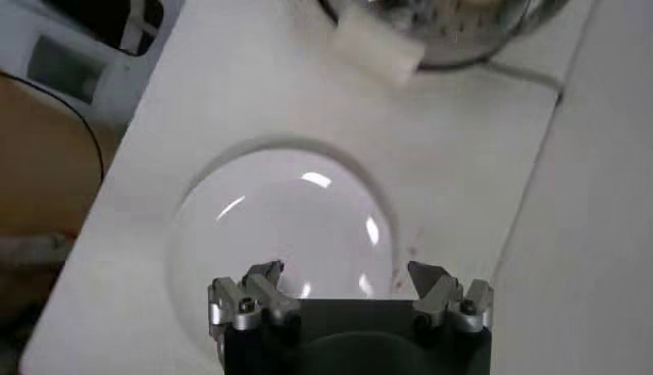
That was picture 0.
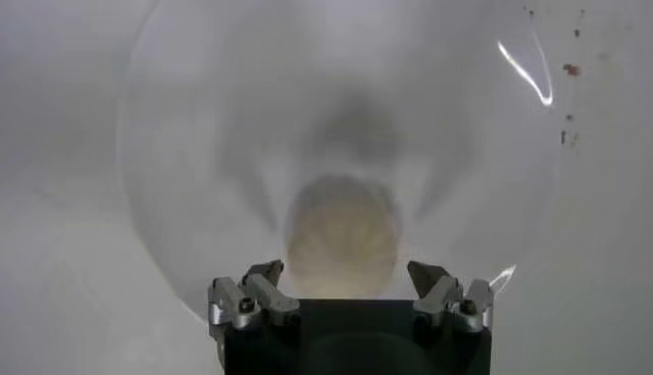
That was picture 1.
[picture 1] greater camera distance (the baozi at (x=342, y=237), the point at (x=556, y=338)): the point at (x=556, y=338)
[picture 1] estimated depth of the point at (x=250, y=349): 13 centimetres
